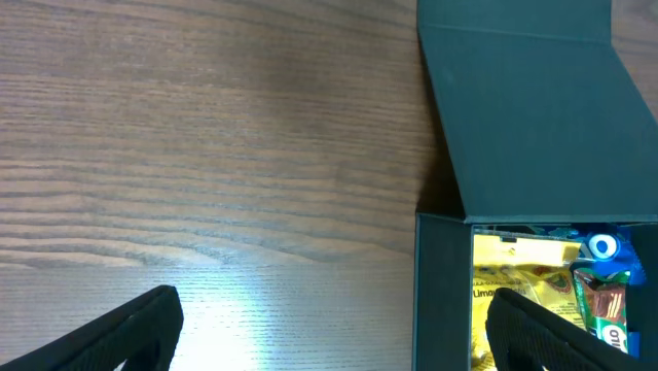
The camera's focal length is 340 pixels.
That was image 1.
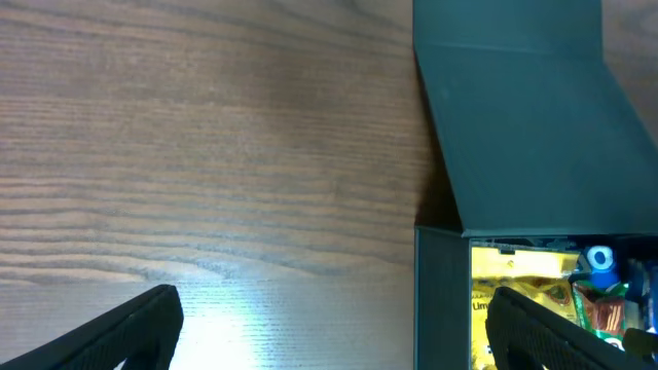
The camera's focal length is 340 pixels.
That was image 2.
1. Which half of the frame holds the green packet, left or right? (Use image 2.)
Right
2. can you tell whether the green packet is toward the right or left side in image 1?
Right
